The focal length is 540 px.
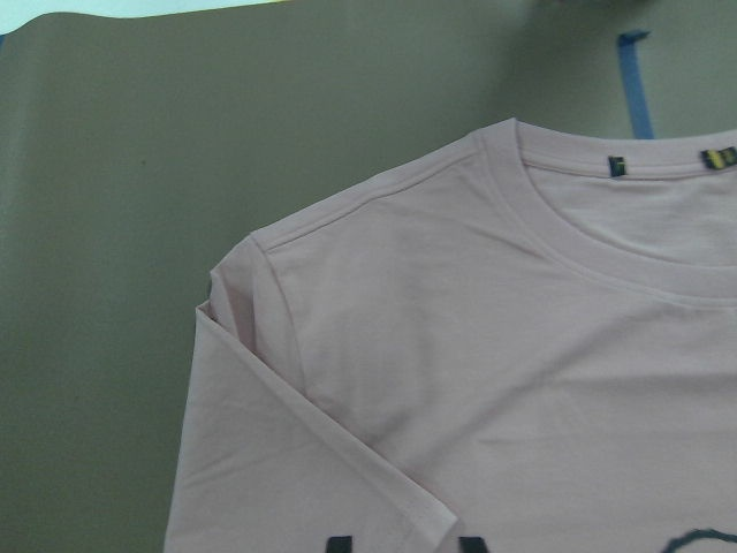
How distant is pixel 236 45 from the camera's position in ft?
1.110

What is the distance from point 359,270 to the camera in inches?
10.73

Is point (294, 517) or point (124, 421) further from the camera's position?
point (124, 421)

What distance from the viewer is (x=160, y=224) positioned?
0.969 ft

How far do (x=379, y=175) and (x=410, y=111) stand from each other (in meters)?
0.046

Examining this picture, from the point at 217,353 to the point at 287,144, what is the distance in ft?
0.409

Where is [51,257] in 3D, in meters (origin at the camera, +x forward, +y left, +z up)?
(0.294, 0.175, 0.012)

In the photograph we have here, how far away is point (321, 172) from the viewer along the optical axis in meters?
0.298

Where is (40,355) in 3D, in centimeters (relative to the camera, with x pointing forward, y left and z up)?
(27.3, 16.8, -3.9)

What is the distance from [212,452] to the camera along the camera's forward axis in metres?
0.246

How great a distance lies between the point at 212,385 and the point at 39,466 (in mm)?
89

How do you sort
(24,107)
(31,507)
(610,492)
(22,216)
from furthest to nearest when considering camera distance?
(24,107) → (22,216) → (31,507) → (610,492)

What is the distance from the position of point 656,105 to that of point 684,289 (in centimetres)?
10.7

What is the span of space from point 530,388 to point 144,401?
0.182m

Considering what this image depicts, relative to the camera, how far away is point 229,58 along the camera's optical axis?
0.335m

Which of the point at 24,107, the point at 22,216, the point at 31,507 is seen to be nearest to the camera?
the point at 31,507

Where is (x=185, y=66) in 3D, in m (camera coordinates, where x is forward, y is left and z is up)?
(0.336, 0.115, 0.134)

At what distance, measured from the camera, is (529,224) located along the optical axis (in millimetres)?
273

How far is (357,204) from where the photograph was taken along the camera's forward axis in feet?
0.940

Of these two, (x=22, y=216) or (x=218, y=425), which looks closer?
(x=218, y=425)

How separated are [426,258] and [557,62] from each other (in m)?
0.144

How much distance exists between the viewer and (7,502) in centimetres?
24.7
